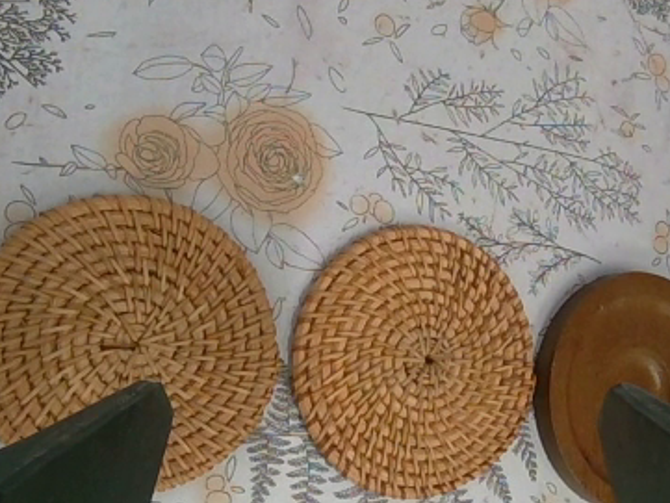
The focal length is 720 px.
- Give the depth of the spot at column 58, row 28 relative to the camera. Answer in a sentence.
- The depth of the spot at column 58, row 28 is 25 centimetres.
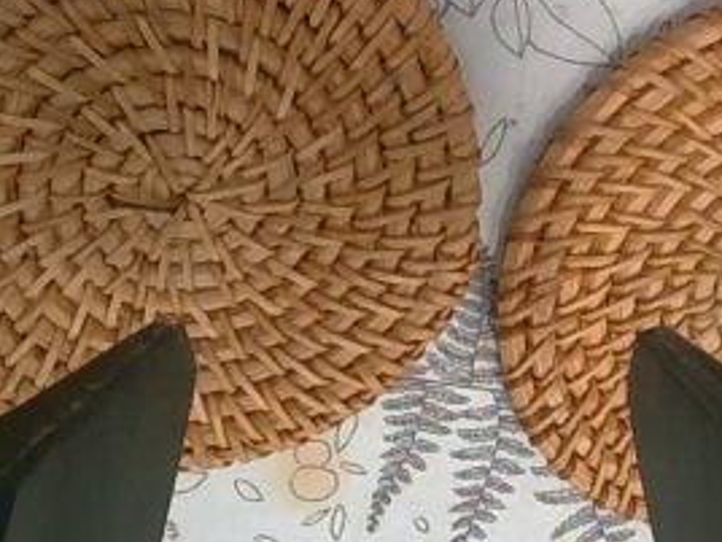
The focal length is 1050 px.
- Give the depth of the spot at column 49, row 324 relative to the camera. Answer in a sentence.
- The depth of the spot at column 49, row 324 is 17 centimetres.
